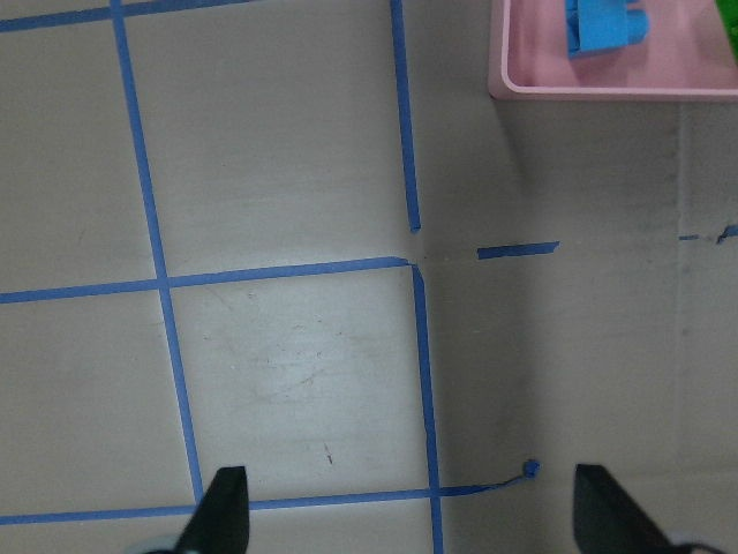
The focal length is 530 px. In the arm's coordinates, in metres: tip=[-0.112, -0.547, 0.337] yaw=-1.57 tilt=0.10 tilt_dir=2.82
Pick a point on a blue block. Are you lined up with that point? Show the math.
Blue block: pixel (601, 25)
Spot straight below the gripper: (397, 267)
Error right in the image ≈ 0.160 m
Error up in the image ≈ 0.201 m
Image right, in the arm's axes = (cos(yaw), sin(yaw)) = (cos(-1.57), sin(-1.57)) = (0.001, -1.000)
Image up, in the arm's axes = (-sin(yaw), cos(yaw)) = (1.000, 0.001)
Move = error right * image right + error up * image up = 0.160 * (0.001, -1.000) + 0.201 * (1.000, 0.001) = (0.201, -0.160) m
New position = tip + move = (-0.112, -0.547) + (0.201, -0.160) = (0.089, -0.707) m
Length of the move = sqrt(0.201^2 + (-0.160)^2) = 0.257 m
Lined up (within 0.02 m)? 0.257 >= 0.02, so no
